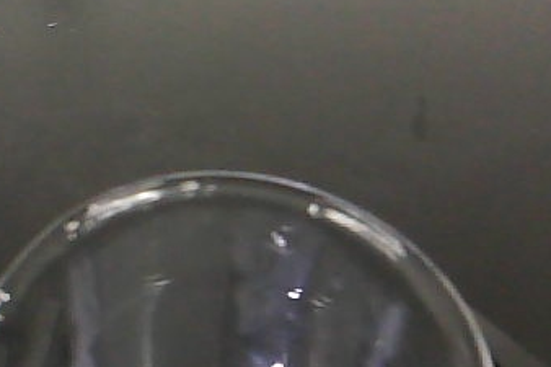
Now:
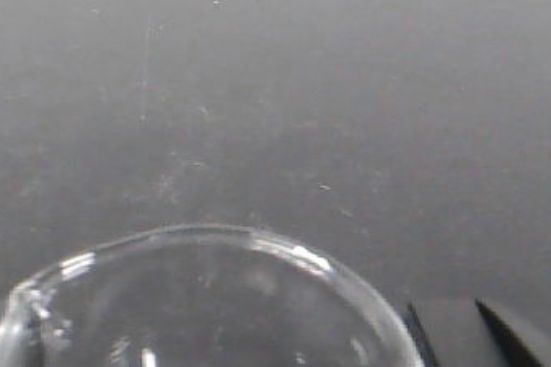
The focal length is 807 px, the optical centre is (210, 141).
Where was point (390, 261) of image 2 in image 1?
[253, 155]
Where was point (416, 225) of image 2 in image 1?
[262, 143]
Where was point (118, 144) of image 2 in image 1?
[114, 130]
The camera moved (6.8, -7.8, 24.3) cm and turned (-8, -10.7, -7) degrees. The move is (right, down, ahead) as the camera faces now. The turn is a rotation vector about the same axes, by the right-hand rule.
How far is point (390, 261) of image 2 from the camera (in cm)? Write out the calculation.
In image 1: (253, 155)
Lens distortion: small
Corrected for the turn = (253, 155) rotated by (8, 10.7, 7) degrees = (413, 55)
Shift in y = 55 - 261 = -206 px
Pixels from centre = 55 - 141 = -86 px
Depth = (focal length * move down - pixels from centre * move ahead) / shift = (807 * (-7.8) - (-86) * 24.3) / (-206) = (-6294.6 - (-2089.8)) / (-206) = -4204.8 / (-206) = 20.4 cm
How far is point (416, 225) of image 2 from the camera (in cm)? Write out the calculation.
In image 1: (262, 143)
Lens distortion: small
Corrected for the turn = (262, 143) rotated by (8, 10.7, 7) degrees = (424, 44)
Shift in y = 44 - 225 = -181 px
Pixels from centre = 44 - 141 = -97 px
Depth = (focal length * move down - pixels from centre * move ahead) / shift = (807 * (-7.8) - (-97) * 24.3) / (-181) = (-6294.6 - (-2357.1)) / (-181) = -3937.5 / (-181) = 21.8 cm
